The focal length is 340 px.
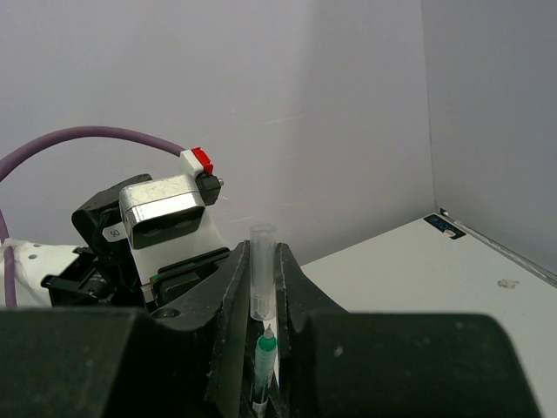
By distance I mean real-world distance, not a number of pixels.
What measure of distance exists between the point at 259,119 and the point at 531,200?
1.706ft

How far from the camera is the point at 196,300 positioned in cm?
8.5

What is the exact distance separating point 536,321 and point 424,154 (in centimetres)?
42.4

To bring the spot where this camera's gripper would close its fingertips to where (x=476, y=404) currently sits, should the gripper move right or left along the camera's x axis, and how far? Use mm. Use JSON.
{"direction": "right", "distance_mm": 24}

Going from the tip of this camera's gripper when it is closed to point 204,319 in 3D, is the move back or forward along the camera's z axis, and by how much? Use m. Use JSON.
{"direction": "back", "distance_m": 0.080}

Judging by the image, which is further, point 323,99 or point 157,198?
point 323,99

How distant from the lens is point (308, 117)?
2.307 ft

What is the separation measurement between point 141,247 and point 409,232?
708 mm

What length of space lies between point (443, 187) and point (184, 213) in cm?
77.2

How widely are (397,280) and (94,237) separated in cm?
56.6

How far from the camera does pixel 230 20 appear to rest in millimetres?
597

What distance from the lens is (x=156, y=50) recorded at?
1.926ft

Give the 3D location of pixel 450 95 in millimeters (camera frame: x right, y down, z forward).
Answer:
(349, -242, 688)

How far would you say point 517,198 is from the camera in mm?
623

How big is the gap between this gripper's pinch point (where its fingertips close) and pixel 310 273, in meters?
0.630

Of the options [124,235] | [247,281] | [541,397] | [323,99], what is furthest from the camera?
[323,99]

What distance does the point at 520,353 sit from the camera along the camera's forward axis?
484 millimetres

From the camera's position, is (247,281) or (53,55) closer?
(247,281)

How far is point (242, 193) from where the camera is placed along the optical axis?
738 mm

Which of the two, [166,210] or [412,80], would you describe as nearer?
[166,210]

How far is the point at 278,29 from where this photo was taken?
0.622m

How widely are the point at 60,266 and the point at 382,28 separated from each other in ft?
2.223

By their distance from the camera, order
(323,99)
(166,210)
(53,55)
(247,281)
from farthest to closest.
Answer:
(323,99) → (53,55) → (166,210) → (247,281)

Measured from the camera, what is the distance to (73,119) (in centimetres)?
59.8

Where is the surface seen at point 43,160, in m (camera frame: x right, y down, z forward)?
(-0.427, -0.097, 0.610)

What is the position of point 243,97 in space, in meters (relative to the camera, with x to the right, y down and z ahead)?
(-0.069, -0.224, 0.657)

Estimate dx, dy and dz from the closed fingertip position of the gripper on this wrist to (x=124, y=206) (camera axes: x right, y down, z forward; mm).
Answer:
(-77, -20, 34)
